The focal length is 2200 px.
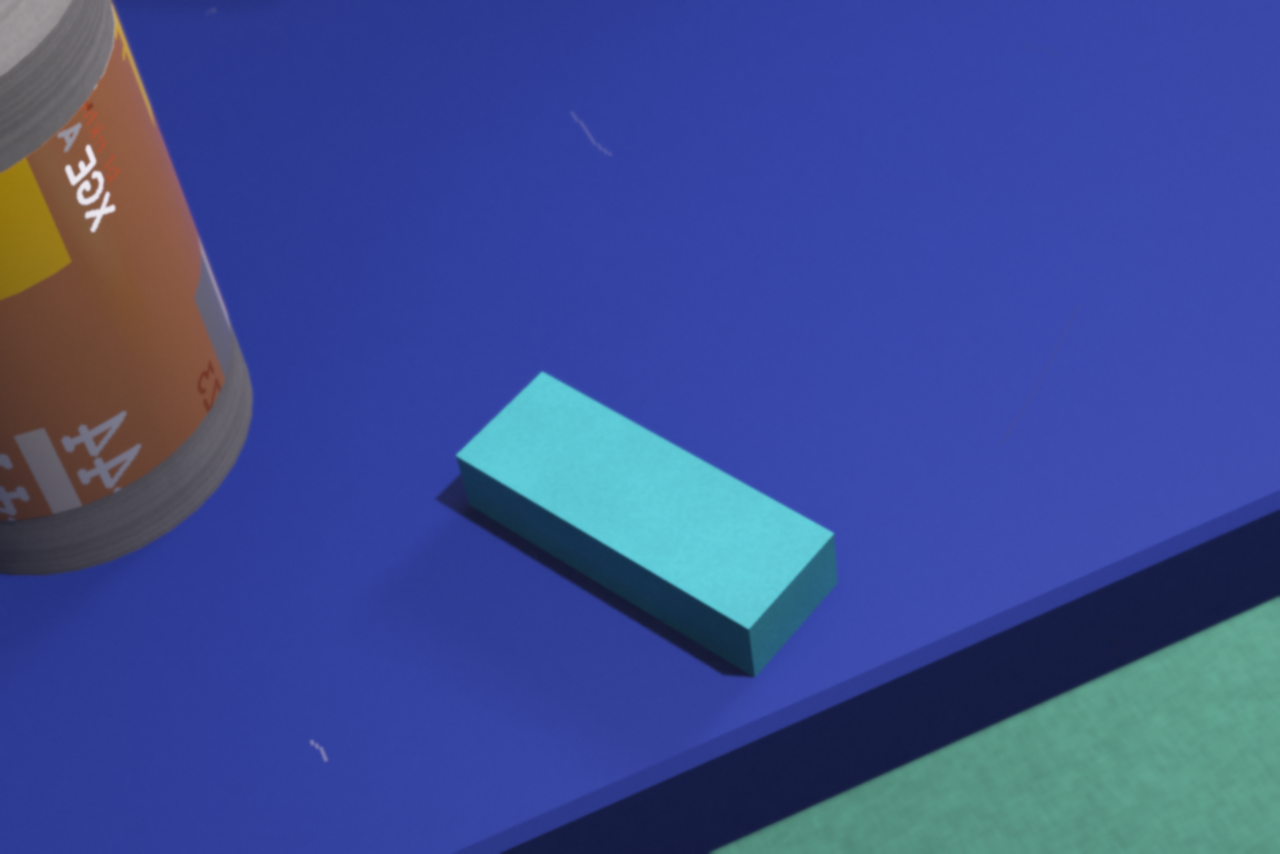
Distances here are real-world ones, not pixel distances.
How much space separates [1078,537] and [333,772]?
0.12m

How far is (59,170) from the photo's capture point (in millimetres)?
309

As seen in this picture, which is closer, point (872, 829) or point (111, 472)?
point (111, 472)

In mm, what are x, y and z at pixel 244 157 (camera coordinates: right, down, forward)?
(-76, -52, 423)

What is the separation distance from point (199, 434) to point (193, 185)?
77 mm

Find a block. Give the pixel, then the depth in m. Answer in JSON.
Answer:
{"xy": [650, 522], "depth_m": 0.339}

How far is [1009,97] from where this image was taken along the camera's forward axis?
41.0cm

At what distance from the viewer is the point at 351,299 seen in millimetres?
395

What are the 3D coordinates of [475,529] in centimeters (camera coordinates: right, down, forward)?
(-2.7, 1.7, 35.8)

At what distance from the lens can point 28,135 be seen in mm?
302

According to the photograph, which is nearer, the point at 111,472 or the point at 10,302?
the point at 10,302

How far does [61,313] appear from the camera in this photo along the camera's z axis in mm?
323

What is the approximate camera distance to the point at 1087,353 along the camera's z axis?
368 mm

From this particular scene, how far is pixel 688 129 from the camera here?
0.41 metres

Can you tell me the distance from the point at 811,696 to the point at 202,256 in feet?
0.40

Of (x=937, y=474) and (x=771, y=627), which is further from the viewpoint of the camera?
(x=937, y=474)

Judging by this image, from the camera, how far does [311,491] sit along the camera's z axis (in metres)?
0.37

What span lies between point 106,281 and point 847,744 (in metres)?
0.13
